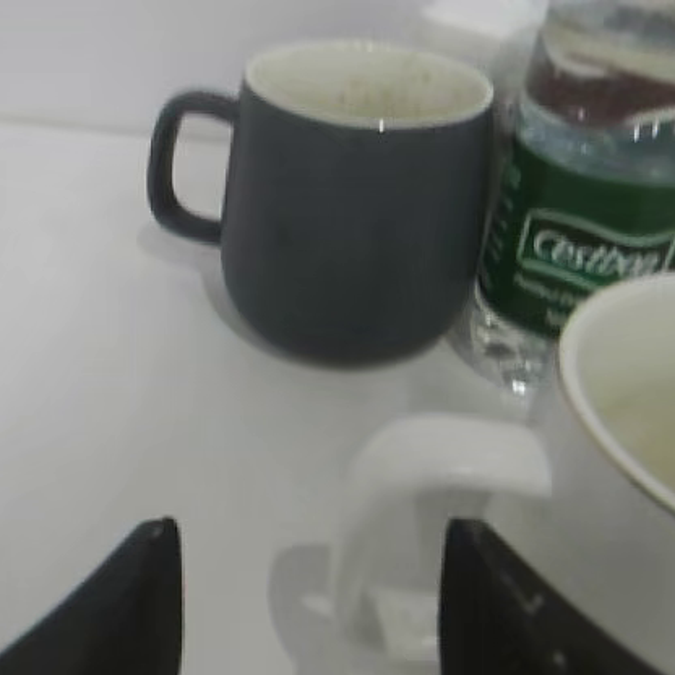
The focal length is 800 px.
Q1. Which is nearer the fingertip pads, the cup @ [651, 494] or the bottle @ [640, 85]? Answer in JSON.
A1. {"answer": "cup"}

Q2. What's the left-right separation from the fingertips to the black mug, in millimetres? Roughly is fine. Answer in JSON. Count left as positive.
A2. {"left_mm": -13}

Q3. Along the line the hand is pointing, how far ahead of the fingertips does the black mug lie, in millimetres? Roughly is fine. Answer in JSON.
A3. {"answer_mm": 134}

